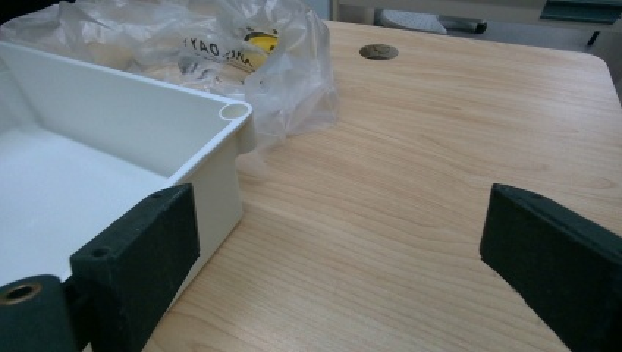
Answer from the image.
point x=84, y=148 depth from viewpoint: 28 cm
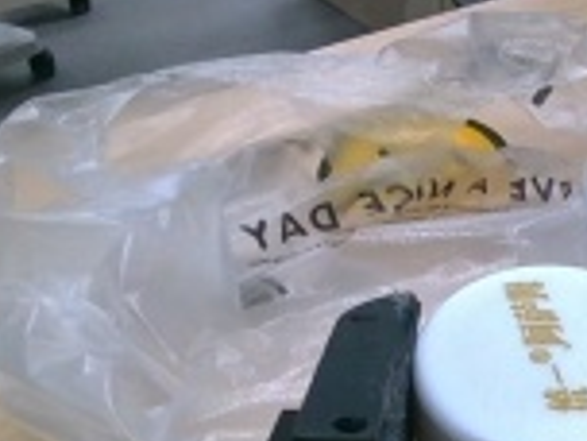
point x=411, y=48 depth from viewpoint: 38 cm
